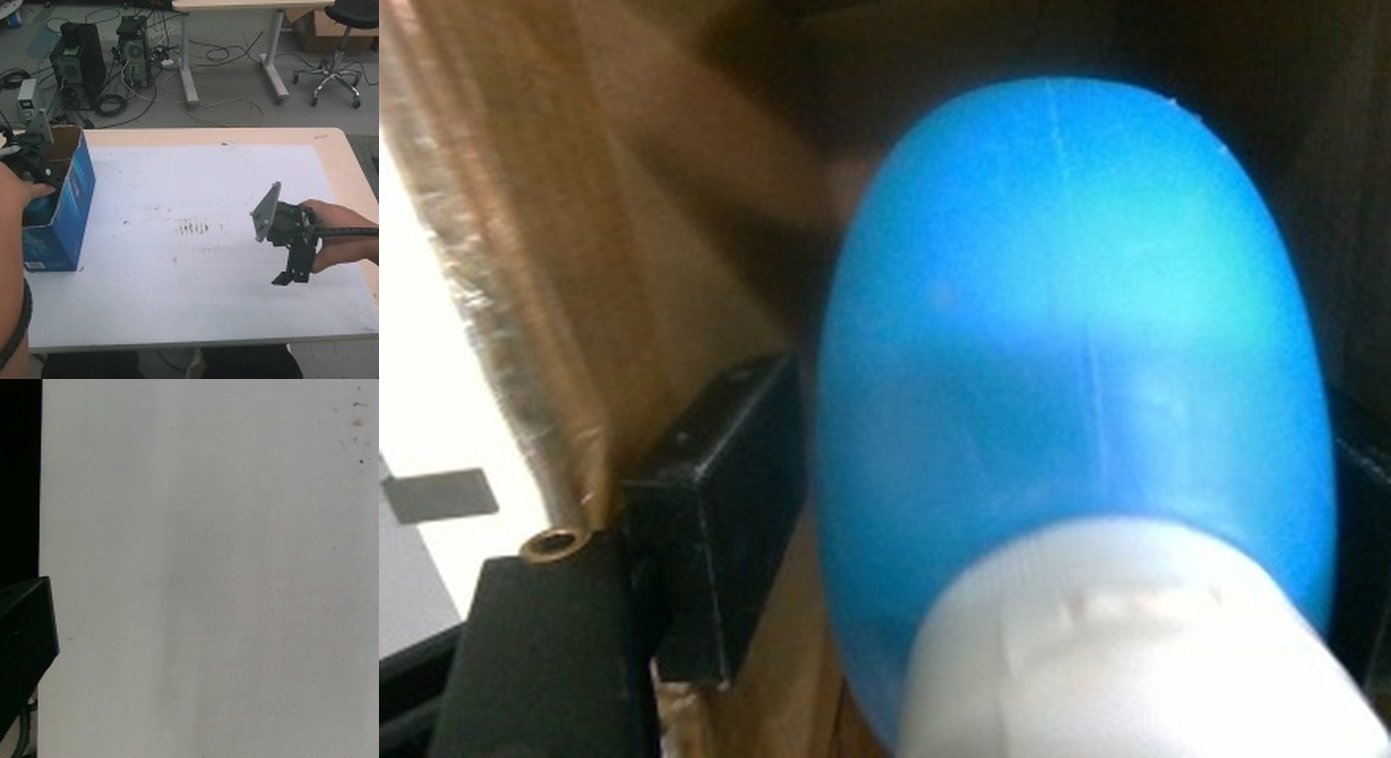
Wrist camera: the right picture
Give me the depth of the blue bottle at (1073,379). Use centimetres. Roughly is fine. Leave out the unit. 6
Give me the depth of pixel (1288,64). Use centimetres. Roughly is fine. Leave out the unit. 10
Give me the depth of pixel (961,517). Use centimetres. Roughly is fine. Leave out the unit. 6
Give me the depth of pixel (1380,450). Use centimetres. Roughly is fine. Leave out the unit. 6
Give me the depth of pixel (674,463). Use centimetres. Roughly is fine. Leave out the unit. 7
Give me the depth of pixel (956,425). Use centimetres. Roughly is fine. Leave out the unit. 6
